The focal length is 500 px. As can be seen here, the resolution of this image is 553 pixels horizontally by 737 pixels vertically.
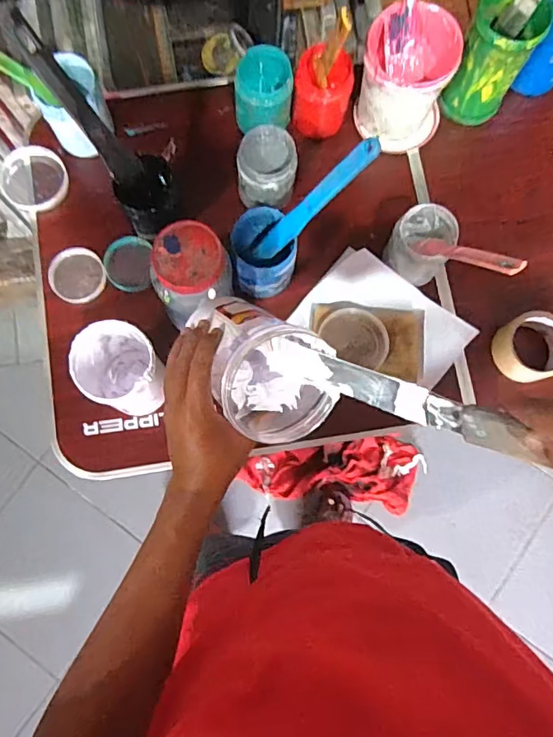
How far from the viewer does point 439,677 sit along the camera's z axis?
0.850 feet

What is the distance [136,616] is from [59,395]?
40.7 centimetres

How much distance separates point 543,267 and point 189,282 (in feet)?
1.73

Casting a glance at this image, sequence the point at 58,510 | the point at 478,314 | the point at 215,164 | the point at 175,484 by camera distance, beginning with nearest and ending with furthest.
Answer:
the point at 175,484 < the point at 478,314 < the point at 215,164 < the point at 58,510

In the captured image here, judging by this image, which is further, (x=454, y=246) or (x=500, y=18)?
(x=500, y=18)

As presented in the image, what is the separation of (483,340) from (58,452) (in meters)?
0.63

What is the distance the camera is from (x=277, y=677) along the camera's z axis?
279mm

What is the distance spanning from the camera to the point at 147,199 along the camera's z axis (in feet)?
2.29

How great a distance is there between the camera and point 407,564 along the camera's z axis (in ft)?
1.25

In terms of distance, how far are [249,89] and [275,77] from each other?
0.05 m

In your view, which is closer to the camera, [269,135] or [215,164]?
[269,135]

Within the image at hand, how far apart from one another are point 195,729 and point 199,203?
0.71 metres

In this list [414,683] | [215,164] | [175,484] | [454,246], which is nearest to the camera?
[414,683]

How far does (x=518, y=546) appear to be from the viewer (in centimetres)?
136.2

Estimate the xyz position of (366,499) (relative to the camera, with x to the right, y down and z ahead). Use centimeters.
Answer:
(24.1, 35.6, 136.0)

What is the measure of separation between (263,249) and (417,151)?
0.30m

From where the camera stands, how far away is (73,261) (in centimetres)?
73.8

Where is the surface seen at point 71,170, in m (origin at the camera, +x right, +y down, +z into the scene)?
(-0.315, -0.304, 0.767)

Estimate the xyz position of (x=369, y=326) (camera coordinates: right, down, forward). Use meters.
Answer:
(0.128, -0.058, 0.707)

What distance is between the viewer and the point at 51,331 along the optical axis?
28.57 inches

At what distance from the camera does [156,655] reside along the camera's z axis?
0.38 meters

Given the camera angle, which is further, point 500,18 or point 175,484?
point 500,18

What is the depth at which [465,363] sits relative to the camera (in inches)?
28.95
